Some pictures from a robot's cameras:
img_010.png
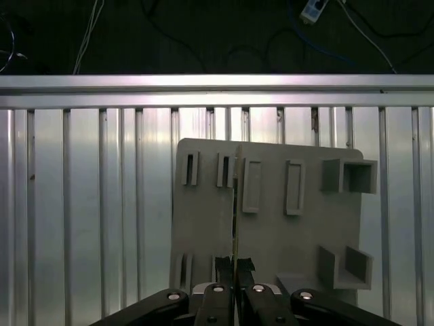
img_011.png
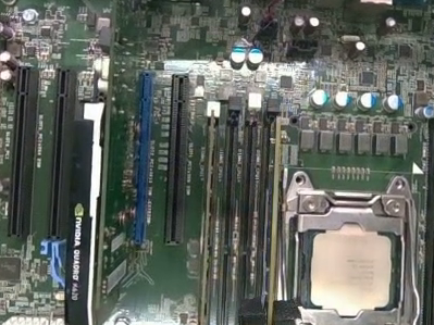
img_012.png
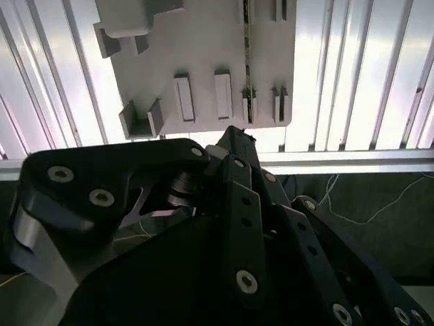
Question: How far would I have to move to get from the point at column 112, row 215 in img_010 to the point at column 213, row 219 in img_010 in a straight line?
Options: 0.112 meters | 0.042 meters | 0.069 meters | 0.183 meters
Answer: 0.112 meters

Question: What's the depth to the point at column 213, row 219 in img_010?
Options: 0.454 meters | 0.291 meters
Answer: 0.291 meters

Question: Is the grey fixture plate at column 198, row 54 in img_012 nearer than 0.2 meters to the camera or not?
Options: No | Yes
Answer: No

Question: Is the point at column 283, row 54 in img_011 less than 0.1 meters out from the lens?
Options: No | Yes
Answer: No

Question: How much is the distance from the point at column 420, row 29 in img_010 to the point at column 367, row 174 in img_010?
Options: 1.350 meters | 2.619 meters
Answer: 1.350 meters

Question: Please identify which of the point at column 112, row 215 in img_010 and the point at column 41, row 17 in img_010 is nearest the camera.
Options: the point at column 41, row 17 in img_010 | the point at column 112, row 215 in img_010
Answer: the point at column 112, row 215 in img_010

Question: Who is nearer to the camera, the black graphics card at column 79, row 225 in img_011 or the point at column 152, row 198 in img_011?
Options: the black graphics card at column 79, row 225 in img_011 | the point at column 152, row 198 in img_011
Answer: the black graphics card at column 79, row 225 in img_011

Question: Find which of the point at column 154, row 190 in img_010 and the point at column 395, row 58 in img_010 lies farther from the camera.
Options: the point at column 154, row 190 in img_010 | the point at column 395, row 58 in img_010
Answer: the point at column 395, row 58 in img_010

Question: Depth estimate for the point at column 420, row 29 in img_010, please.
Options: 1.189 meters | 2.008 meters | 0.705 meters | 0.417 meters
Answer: 1.189 meters

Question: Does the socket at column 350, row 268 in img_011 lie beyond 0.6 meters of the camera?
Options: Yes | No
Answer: No

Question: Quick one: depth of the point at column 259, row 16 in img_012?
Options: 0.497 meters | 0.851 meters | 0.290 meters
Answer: 0.290 meters

